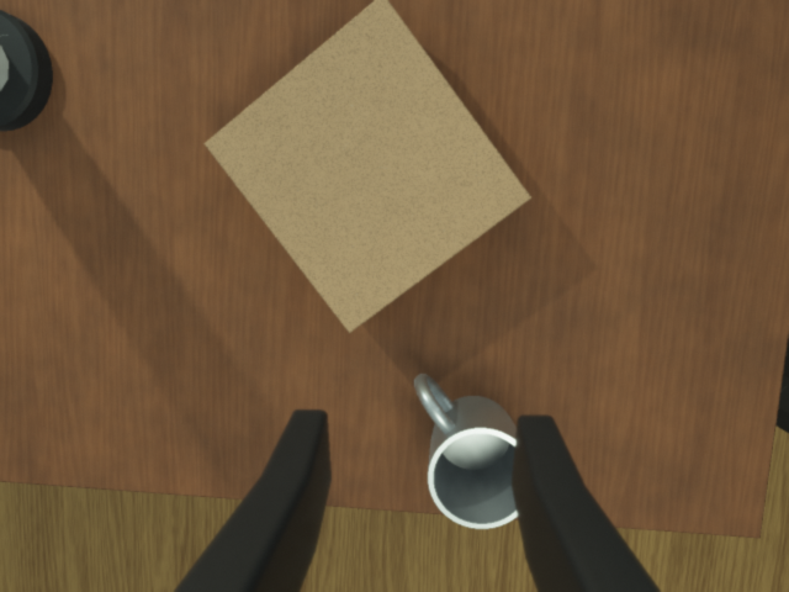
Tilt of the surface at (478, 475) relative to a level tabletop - 84 deg
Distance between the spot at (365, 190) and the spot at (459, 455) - 22.5 centimeters
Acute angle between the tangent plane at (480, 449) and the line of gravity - 90 deg
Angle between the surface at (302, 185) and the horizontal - 0 deg
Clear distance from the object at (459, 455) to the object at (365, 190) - 5.5 centimeters
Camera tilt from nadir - 9 deg
